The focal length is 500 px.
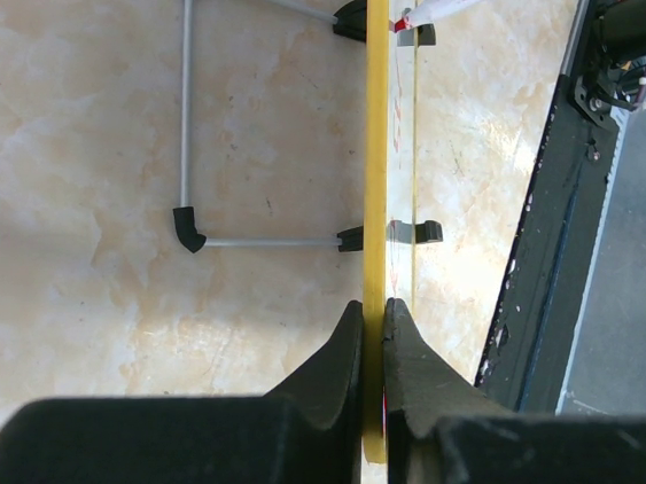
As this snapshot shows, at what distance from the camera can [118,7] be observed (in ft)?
0.879

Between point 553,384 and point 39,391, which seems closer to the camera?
point 39,391

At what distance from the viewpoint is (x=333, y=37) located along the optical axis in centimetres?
33.6

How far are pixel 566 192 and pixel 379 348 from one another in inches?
17.68

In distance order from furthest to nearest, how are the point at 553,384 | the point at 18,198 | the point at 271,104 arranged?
the point at 553,384, the point at 271,104, the point at 18,198

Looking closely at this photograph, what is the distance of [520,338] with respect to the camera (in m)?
0.439

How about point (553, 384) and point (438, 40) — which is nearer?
point (438, 40)

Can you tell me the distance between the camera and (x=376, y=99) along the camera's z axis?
13.3 cm

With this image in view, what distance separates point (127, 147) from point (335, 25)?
160 millimetres

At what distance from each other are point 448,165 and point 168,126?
0.217 m

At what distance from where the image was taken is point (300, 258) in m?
0.322

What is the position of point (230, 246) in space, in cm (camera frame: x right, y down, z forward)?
(-5.3, 0.2, 29.7)

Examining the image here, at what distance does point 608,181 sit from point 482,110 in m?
0.211

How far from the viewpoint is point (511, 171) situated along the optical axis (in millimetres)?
436

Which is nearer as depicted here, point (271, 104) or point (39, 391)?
point (39, 391)

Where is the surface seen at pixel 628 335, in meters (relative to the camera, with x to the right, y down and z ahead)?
(0.357, 0.109, 0.541)

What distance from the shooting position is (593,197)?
50.4cm

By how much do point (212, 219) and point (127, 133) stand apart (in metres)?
0.062

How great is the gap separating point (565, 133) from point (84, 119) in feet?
1.400

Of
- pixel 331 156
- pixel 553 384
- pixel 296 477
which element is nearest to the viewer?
pixel 296 477

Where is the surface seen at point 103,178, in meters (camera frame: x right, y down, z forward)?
(-0.110, -0.032, 0.264)

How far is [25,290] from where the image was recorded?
0.246m

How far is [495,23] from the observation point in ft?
1.393
